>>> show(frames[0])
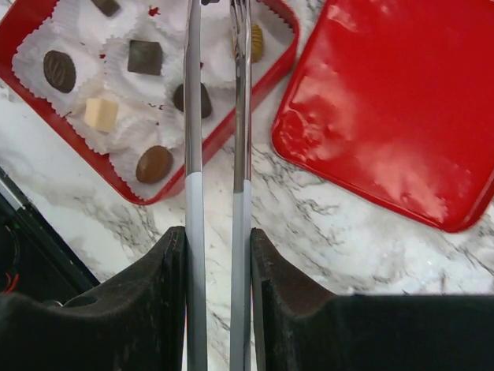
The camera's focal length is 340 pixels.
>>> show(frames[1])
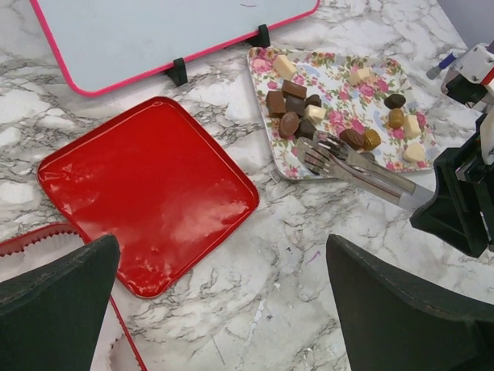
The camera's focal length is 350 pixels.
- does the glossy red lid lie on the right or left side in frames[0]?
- Right.
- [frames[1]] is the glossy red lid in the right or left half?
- Left.
